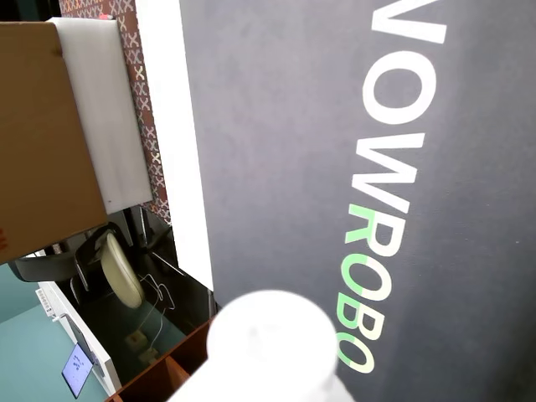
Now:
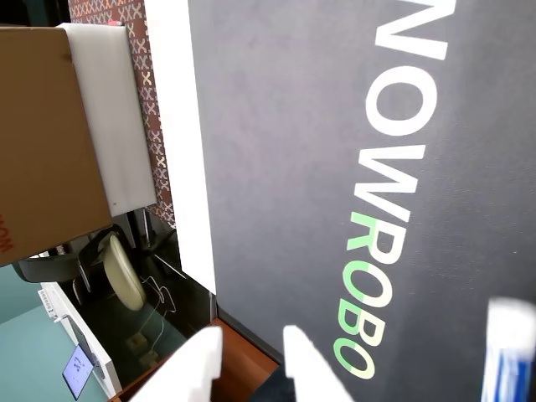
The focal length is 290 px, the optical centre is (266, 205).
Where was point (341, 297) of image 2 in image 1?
[339, 291]
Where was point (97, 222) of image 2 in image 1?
[92, 220]
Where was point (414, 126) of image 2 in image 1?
[412, 114]
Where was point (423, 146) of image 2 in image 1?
[422, 135]
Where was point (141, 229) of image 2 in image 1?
[138, 228]
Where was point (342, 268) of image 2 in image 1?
[341, 261]
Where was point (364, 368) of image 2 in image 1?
[363, 363]
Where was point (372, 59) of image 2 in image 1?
[368, 45]
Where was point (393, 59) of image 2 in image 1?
[390, 44]
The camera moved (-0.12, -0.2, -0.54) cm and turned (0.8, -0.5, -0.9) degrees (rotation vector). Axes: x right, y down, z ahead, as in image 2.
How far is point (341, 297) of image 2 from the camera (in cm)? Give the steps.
In image 1: (339, 291)
Lens distortion: small
Corrected for the turn = (339, 291) rotated by (-0.8, 0.5, 0.9) degrees = (341, 297)
Shift in x = 341 - 341 = 0 px, too small to triangulate
Depth ≈ 25.3 cm
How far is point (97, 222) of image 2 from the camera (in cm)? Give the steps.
In image 1: (92, 220)
Lens distortion: small
Corrected for the turn = (92, 220) rotated by (-0.8, 0.5, 0.9) degrees = (95, 221)
Shift in x = 95 - 97 = -2 px, too small to triangulate
Depth ≈ 68.9 cm
